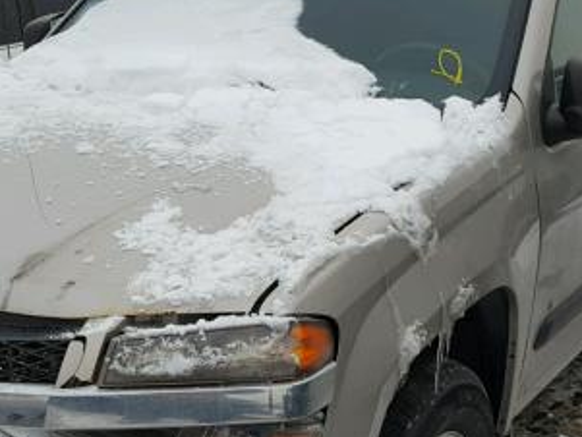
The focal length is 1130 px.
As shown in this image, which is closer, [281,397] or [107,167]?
[281,397]

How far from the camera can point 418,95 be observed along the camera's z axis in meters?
3.15

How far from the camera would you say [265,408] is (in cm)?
206

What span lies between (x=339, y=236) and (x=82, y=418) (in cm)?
65

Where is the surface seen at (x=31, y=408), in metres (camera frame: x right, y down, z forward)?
(-0.49, 0.36, 2.08)

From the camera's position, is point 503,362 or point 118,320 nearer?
point 118,320

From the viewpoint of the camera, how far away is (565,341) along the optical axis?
3.56 meters

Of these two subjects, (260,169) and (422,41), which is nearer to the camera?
(260,169)

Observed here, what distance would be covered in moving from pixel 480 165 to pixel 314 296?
83 centimetres

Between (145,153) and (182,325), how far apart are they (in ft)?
2.46

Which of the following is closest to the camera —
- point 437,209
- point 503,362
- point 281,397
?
point 281,397

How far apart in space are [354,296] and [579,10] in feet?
5.58

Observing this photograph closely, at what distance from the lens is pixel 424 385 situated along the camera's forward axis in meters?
2.56

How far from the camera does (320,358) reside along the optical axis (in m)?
2.15

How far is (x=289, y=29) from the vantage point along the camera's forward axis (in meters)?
3.46

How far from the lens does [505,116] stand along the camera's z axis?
3020 millimetres

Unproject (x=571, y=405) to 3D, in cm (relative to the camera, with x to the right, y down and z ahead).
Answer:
(108, 72, 443)

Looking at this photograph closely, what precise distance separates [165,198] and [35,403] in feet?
2.08

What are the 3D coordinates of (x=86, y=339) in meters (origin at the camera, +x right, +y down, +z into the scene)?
(-0.39, 0.23, 2.14)

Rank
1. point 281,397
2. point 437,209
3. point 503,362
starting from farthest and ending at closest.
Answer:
point 503,362 > point 437,209 > point 281,397

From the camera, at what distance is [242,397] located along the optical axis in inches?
81.3

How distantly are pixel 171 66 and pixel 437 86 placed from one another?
778 mm

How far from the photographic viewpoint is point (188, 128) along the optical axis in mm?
2941
